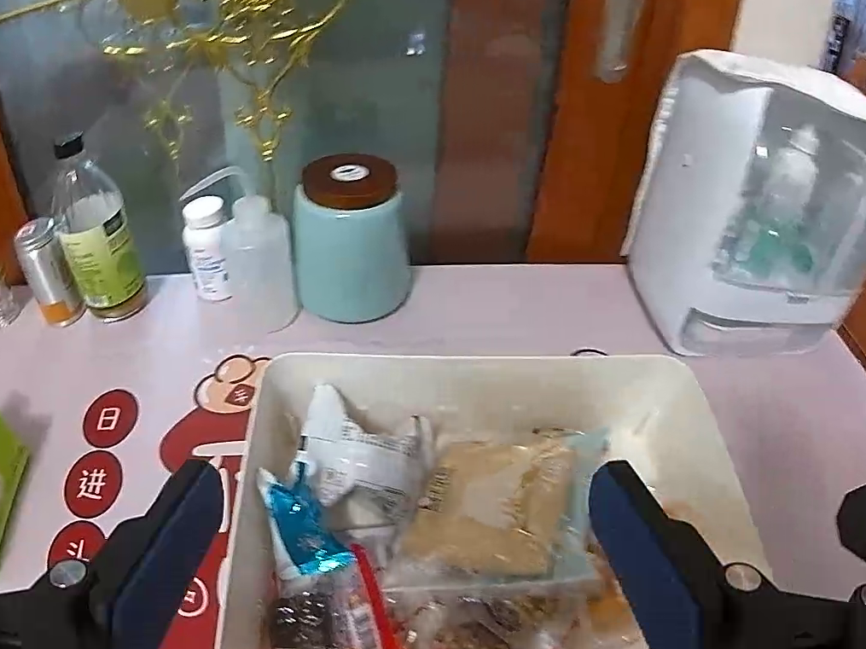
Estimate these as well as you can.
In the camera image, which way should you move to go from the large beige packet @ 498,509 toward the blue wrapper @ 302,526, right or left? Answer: Left
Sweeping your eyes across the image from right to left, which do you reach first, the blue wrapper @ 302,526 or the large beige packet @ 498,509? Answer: The large beige packet
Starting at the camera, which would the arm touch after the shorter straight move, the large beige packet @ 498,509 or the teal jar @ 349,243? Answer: The large beige packet
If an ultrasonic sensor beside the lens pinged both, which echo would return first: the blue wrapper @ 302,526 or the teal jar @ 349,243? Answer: The blue wrapper
